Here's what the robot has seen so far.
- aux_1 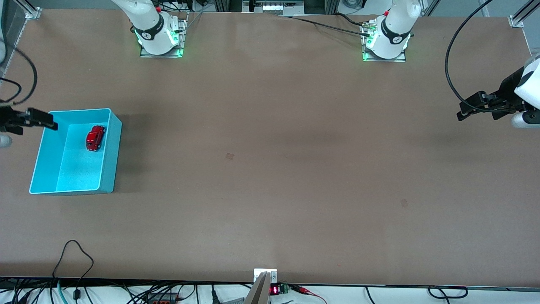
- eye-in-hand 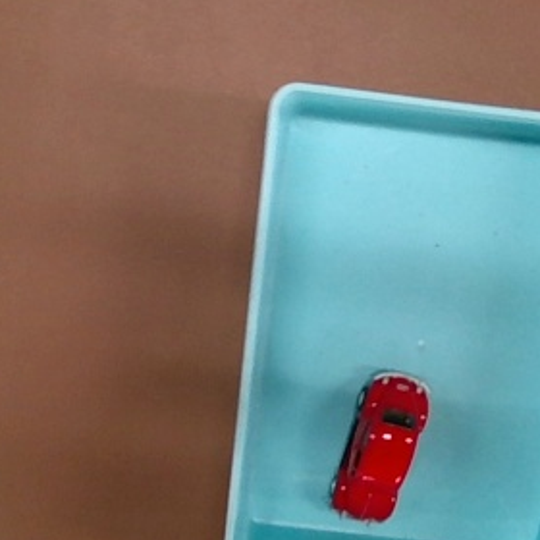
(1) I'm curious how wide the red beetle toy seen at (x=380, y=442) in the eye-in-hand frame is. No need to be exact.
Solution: 4 cm.
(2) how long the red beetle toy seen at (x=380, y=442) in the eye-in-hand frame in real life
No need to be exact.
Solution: 10 cm.
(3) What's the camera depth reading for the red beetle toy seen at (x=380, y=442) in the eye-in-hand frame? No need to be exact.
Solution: 48 cm.
